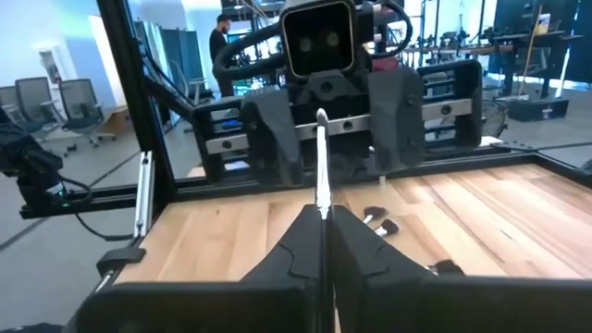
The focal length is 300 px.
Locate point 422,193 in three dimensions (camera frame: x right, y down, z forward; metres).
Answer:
(0.222, 0.045, 0.517)

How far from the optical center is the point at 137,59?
477 mm

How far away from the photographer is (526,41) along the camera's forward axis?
12.074 ft

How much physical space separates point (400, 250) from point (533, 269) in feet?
0.461

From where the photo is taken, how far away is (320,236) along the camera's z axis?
0.081 m

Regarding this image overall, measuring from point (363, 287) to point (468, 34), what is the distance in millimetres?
5092

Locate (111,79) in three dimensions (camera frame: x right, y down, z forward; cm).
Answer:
(-266.8, -129.7, 435.9)

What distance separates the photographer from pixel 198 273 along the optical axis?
382 mm

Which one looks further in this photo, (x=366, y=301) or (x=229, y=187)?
(x=229, y=187)

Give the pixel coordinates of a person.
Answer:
(222,37)

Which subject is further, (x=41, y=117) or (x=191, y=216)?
(x=41, y=117)

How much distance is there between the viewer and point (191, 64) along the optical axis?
14.780ft

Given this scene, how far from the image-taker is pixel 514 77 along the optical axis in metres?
4.011

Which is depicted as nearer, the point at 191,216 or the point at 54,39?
the point at 191,216

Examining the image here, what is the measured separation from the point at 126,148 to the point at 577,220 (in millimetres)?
4644

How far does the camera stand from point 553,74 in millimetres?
3840

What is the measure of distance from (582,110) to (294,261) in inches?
205.50

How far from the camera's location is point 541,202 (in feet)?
1.496

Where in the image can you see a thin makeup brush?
(321,157)
